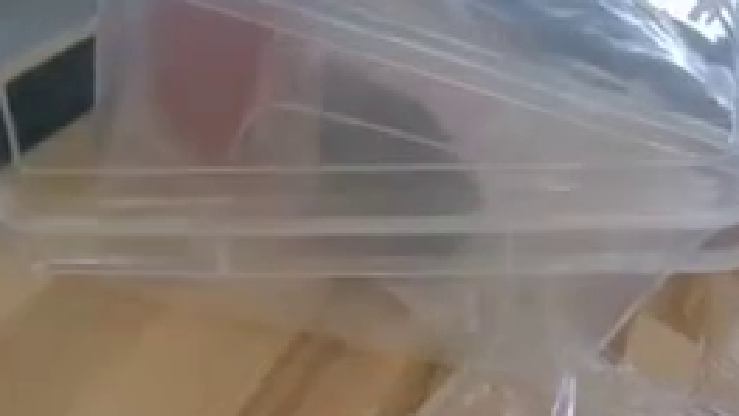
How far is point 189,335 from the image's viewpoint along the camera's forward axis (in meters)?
0.34

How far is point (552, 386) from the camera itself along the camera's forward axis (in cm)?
38.3

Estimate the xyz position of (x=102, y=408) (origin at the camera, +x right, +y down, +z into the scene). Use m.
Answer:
(-0.089, 0.067, 0.302)

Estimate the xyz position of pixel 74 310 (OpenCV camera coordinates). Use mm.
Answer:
(-105, 37, 327)

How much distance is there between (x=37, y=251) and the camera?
0.34 m

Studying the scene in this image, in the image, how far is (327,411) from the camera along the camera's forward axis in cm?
33.2

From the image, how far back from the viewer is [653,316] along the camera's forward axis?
0.45 m

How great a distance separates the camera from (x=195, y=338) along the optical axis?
337mm

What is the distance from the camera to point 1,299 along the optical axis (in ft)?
1.05

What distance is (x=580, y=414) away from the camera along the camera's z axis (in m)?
0.38

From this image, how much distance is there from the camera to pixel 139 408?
30.7 cm

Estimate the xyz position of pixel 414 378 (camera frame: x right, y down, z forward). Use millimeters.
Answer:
(18, 68, 360)

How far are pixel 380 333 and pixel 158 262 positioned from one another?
9.1 cm
